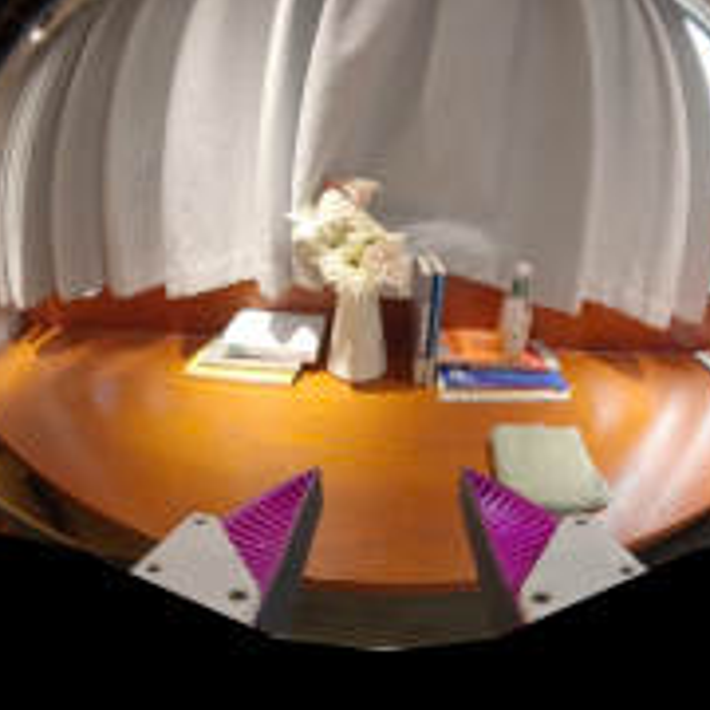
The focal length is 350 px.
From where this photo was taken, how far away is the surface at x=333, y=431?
60 cm.
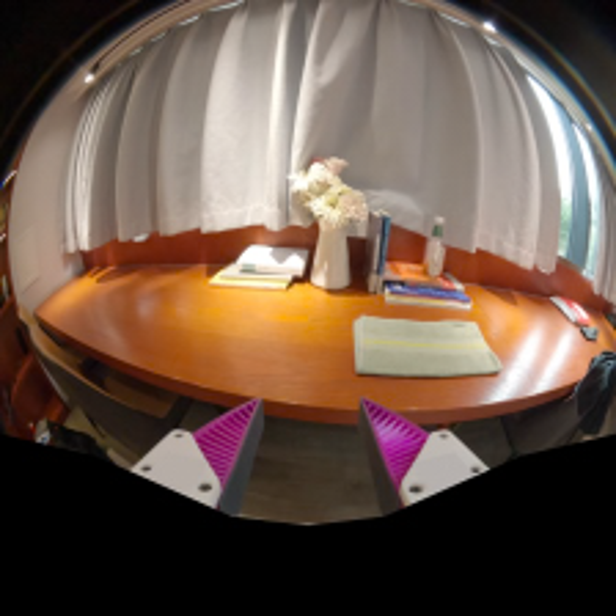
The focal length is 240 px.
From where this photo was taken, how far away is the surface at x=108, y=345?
48 cm.
